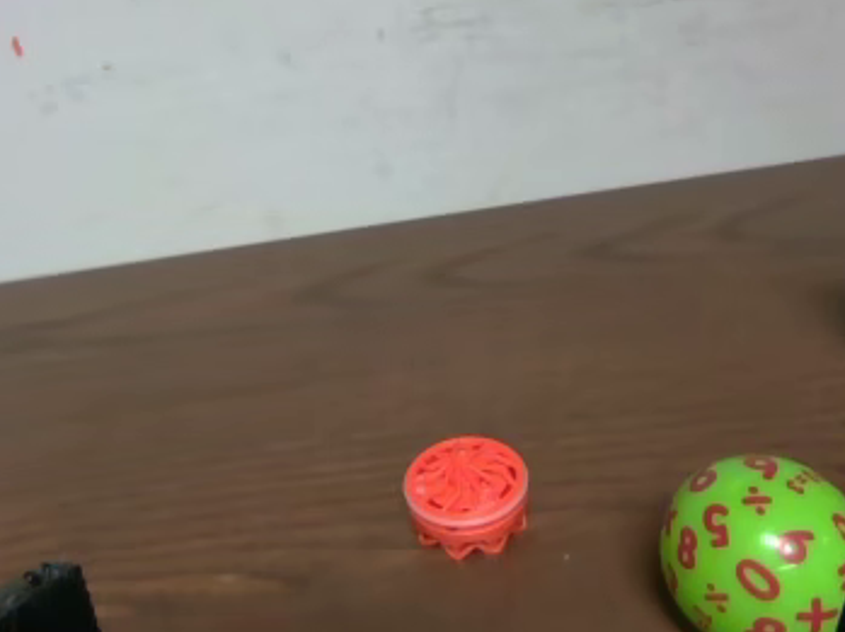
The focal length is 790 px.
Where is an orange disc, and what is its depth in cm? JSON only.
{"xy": [463, 483], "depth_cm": 32.1}
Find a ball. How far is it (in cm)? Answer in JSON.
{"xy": [766, 548], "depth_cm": 23.4}
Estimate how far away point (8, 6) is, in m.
0.50
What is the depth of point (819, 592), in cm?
23.2
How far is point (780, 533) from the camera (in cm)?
23.5
